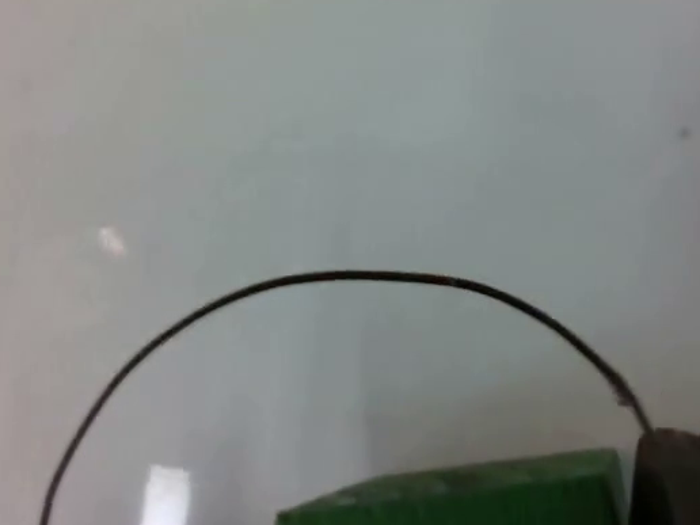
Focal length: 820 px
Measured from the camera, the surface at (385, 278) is 6.9 in away.
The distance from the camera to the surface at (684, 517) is 3.6 in.
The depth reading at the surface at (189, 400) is 7.4 in.
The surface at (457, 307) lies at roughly 6.7 in from the camera.
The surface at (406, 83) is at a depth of 7.1 in.
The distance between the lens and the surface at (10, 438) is 8.0 in.
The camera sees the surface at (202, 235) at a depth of 7.6 in.
